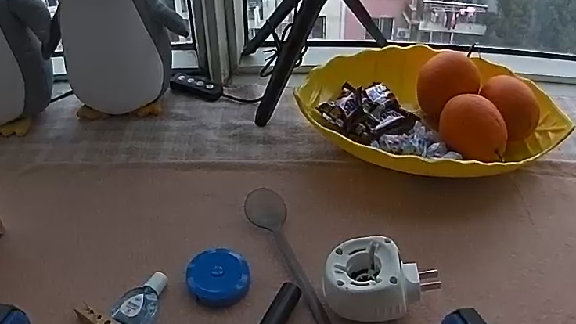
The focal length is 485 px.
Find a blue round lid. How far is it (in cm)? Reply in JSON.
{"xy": [217, 277], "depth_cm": 36.7}
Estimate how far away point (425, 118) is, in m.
0.512
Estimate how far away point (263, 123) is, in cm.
53.4
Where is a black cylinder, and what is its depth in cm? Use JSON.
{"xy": [277, 315], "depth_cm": 33.4}
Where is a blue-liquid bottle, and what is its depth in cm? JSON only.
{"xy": [138, 301], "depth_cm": 35.0}
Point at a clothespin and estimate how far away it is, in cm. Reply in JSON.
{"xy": [97, 322], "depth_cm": 33.3}
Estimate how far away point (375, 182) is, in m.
0.452
